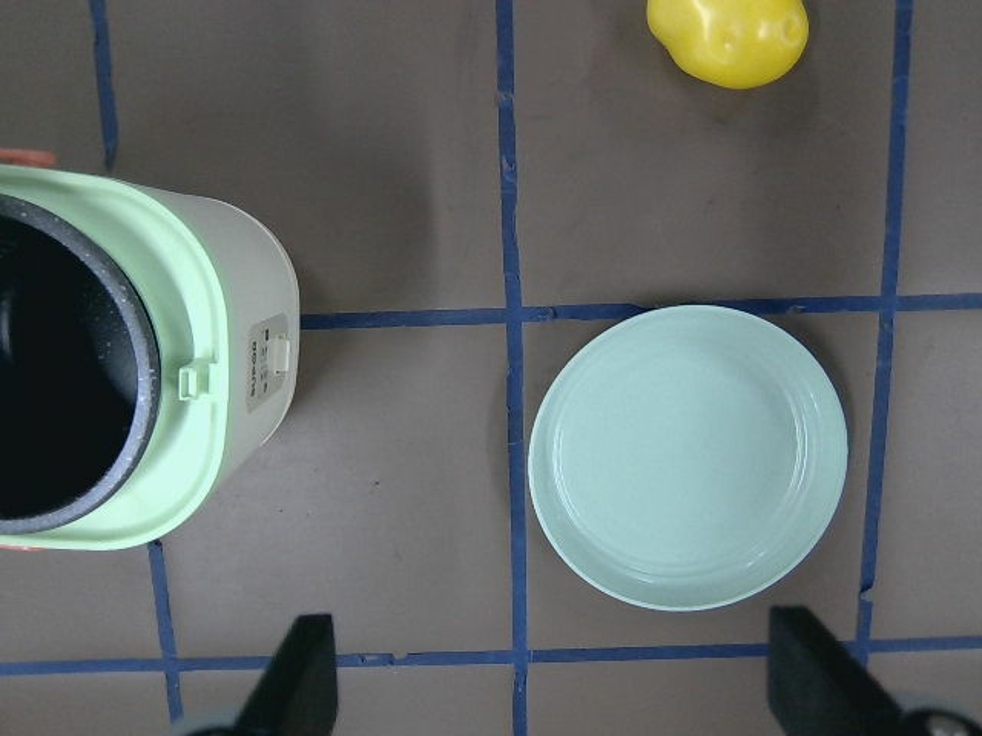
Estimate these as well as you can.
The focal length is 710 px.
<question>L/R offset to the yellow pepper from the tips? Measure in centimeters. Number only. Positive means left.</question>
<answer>-11.9</answer>
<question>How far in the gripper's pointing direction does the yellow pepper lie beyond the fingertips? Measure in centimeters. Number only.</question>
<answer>24.2</answer>
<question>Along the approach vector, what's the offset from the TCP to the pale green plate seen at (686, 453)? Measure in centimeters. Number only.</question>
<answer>30.2</answer>
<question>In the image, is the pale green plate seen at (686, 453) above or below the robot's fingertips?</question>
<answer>above</answer>
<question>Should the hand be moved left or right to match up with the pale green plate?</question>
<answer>right</answer>
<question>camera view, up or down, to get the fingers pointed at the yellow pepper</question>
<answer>up</answer>
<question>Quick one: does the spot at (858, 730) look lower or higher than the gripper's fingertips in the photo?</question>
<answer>lower</answer>
